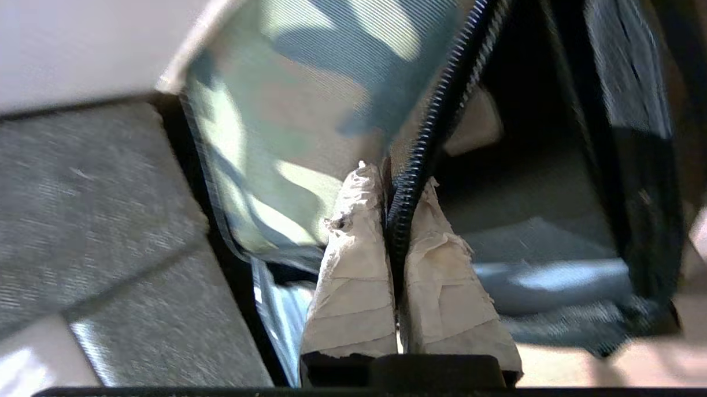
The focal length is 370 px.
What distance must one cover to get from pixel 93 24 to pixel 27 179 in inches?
9.13

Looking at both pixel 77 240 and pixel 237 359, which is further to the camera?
pixel 237 359

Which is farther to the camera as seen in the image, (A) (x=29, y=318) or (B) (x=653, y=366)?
(A) (x=29, y=318)

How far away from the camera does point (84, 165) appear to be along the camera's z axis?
50.9 centimetres

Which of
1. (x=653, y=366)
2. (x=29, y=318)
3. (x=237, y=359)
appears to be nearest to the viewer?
(x=653, y=366)

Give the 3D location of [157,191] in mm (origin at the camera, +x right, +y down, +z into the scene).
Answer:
(-294, -10, 562)

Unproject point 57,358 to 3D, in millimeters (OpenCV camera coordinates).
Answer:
(-392, 213, 493)

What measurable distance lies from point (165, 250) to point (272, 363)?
286 mm

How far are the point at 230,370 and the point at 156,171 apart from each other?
0.345 m

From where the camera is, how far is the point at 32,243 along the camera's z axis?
0.463 meters

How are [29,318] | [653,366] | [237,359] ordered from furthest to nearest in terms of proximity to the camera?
[237,359]
[29,318]
[653,366]

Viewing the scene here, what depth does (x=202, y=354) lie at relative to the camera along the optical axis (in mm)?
595

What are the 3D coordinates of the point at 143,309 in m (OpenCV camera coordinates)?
(-0.312, 0.166, 0.555)

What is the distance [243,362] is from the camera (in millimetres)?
633

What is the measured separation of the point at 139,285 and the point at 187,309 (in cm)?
8.1

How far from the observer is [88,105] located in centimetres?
54.8

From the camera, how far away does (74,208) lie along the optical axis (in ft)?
1.623

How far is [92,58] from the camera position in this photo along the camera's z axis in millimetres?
438

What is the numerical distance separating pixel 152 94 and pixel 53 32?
0.246 meters

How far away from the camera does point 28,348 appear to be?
1.568 feet

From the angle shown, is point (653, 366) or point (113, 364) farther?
point (113, 364)

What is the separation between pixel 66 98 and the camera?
1.687 ft

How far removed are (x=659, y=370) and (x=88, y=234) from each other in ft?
2.103
